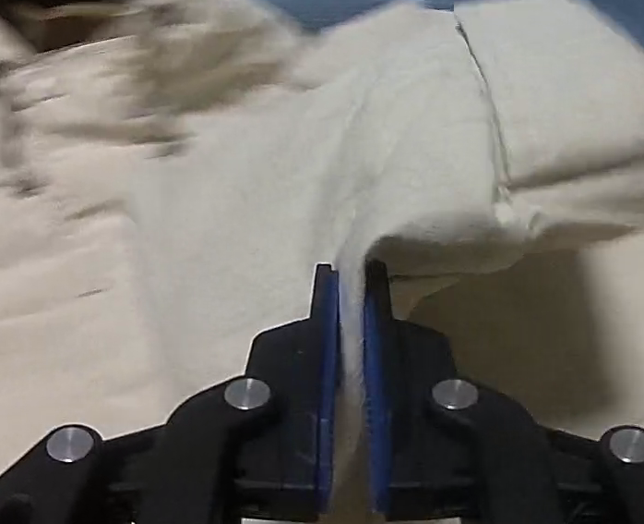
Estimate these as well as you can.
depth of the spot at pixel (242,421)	79 millimeters
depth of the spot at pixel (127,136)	300 millimeters
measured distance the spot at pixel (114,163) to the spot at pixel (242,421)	250 millimeters
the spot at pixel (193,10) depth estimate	280 millimeters
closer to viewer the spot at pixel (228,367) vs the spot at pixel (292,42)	the spot at pixel (228,367)
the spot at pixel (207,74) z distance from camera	297 millimeters
